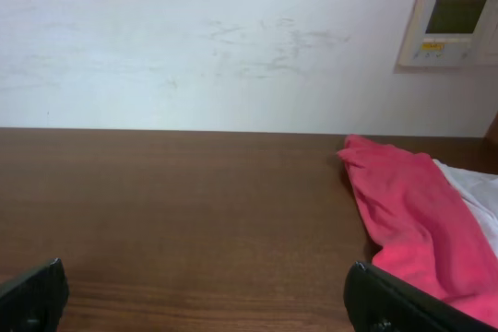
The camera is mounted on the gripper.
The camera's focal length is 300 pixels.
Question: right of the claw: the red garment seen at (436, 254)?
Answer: yes

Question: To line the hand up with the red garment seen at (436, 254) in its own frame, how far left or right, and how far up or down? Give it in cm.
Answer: right 24.1, down 14.3

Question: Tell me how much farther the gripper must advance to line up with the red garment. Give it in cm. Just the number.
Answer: 17.4

